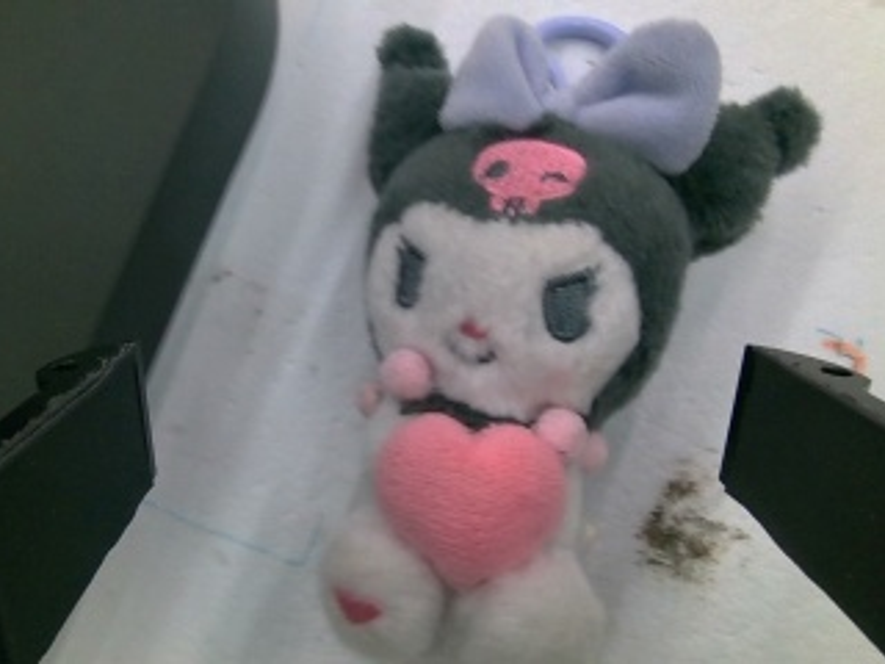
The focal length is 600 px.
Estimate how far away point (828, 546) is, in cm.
7.0
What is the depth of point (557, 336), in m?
0.096
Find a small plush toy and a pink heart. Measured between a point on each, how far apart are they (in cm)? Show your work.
Small plush toy: pixel (560, 186), depth ≈ 9.8 cm
Pink heart: pixel (471, 488), depth ≈ 9.0 cm
Offset across the image ≈ 5.0 cm
Depth offset = 9.8 - 9.0 = 0.8 cm
Total distance = √(offset across the image² + depth offset²) = √(5.0² + 0.8²) = 5.1 cm
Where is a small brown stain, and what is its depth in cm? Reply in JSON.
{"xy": [684, 535], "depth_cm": 13.4}
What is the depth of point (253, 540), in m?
0.145
